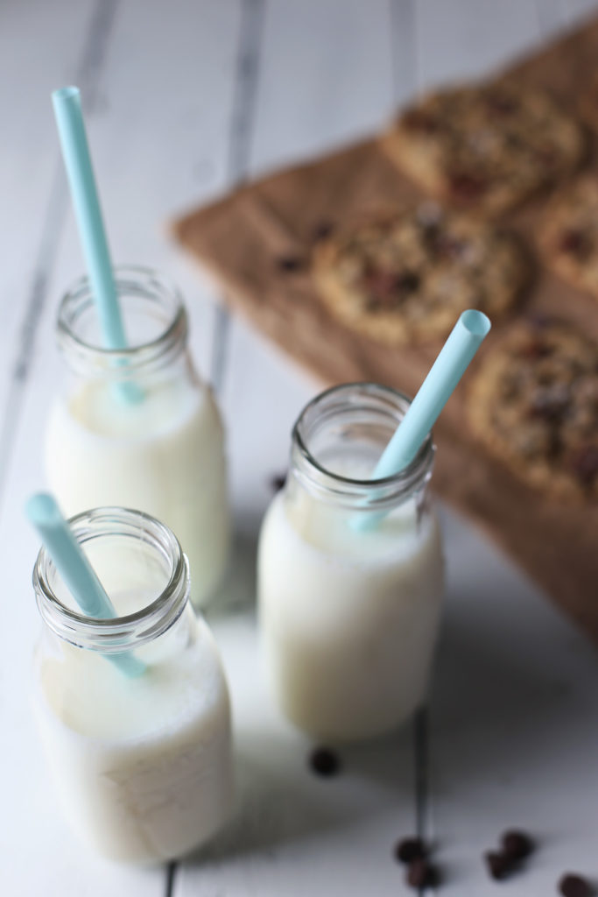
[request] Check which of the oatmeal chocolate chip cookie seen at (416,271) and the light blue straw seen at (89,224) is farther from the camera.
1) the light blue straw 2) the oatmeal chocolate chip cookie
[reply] 2
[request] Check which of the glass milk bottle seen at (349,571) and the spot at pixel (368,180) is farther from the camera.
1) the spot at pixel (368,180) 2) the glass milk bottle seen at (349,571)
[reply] 1
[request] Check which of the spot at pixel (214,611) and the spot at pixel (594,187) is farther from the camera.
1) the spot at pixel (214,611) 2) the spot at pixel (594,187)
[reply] 2
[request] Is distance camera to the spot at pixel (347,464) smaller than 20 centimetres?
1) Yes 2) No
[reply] 2
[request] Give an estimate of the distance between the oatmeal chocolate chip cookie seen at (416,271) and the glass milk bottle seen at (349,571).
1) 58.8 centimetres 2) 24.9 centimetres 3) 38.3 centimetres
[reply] 2
